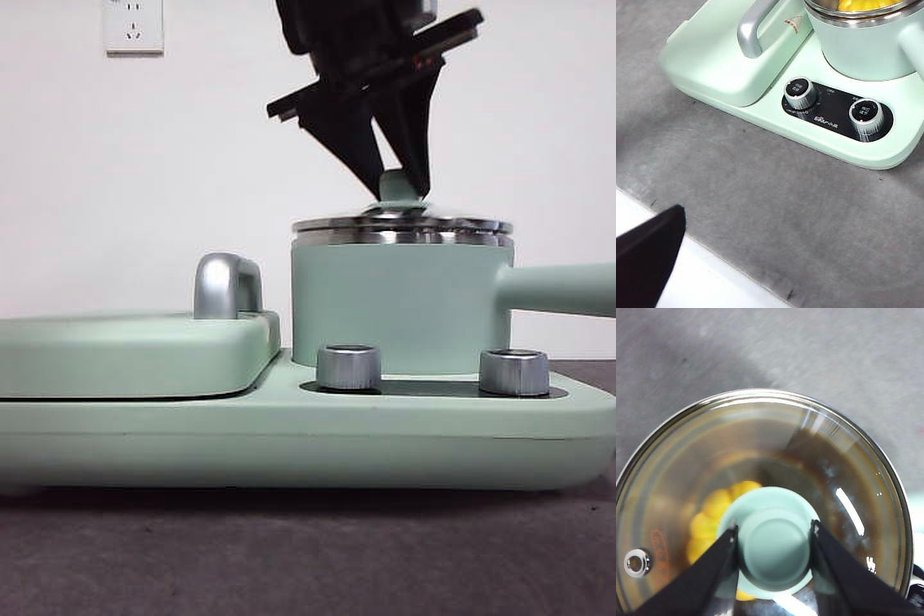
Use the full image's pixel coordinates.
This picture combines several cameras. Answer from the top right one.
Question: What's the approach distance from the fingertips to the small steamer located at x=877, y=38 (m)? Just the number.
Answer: 0.256

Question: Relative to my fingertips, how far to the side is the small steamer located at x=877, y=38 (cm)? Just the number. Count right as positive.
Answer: 5.6

